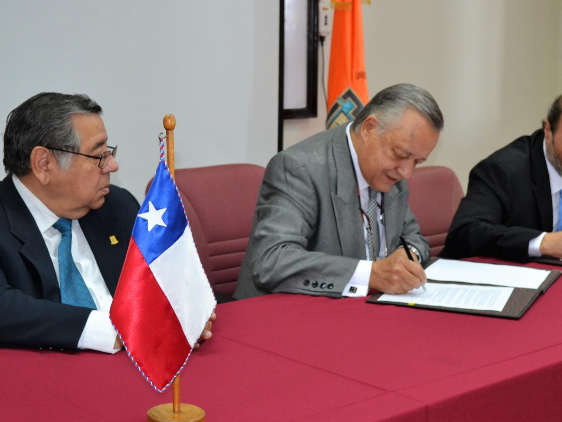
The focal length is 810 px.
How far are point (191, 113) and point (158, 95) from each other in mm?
211

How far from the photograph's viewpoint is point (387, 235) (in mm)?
2691

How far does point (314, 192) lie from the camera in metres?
2.49

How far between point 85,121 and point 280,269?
2.13 ft

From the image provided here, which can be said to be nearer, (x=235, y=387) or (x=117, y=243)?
(x=235, y=387)

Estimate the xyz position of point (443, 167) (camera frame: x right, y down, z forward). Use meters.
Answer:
(0.72, -0.19, 3.59)

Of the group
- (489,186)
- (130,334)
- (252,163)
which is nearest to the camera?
(130,334)

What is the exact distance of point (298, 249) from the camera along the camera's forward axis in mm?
2308

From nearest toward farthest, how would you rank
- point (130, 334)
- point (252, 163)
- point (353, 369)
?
point (130, 334) < point (353, 369) < point (252, 163)

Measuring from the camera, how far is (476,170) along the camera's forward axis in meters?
3.17

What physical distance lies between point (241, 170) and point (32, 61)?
3.37ft

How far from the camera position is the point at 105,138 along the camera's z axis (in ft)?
6.98

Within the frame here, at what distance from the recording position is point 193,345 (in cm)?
137

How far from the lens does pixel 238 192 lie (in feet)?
9.96

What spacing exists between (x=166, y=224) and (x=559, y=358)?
897 millimetres

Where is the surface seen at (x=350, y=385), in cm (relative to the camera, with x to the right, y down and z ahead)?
(13, 33, 151)

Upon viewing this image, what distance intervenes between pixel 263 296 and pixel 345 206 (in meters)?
0.48

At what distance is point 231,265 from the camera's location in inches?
117

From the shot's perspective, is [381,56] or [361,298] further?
[381,56]

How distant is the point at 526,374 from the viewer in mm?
1598

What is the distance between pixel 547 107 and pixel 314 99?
7.11 ft

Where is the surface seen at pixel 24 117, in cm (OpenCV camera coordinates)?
(-64, -24, 206)

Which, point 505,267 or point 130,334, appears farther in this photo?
point 505,267
